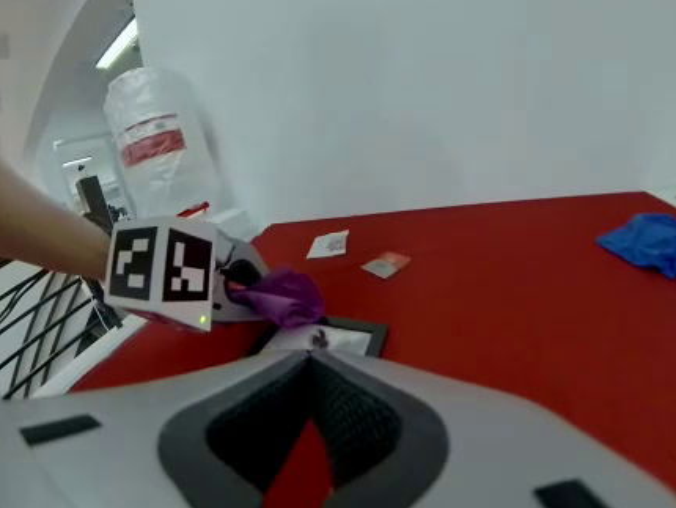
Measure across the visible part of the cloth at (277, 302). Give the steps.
Real size ~ 6.5 cm
Edge pixels: (266, 275), (287, 326)
Apparent size = sqrt((287 - 266)**2 + (326 - 275)**2) = 55 px
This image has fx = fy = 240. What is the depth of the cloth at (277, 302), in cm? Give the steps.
Depth = focal length * real size / apparent size = 240 * 6.5 / 55 = 28.4 cm
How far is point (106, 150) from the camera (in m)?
3.340
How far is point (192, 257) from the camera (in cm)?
17.2
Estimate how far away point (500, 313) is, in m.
0.235
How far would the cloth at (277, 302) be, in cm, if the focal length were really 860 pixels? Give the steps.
Depth = focal length * real size / apparent size = 860 * 6.5 / 55 = 101.6 cm
